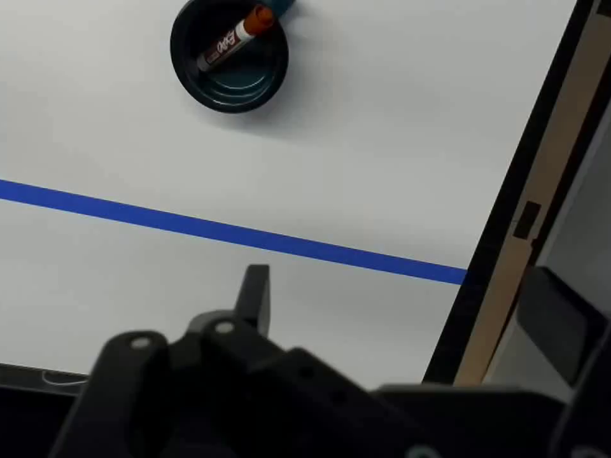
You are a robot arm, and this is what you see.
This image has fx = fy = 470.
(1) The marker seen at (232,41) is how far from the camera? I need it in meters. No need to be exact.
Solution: The depth is 0.42m.
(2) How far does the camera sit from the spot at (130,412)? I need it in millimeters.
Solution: The depth is 87mm.
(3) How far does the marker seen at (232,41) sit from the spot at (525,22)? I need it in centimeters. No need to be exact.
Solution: They're about 32cm apart.
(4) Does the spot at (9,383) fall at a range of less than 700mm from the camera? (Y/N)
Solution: N
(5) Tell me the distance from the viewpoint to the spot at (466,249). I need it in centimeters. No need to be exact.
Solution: Estimated at 61cm.
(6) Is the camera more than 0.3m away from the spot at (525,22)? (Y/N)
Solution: Y
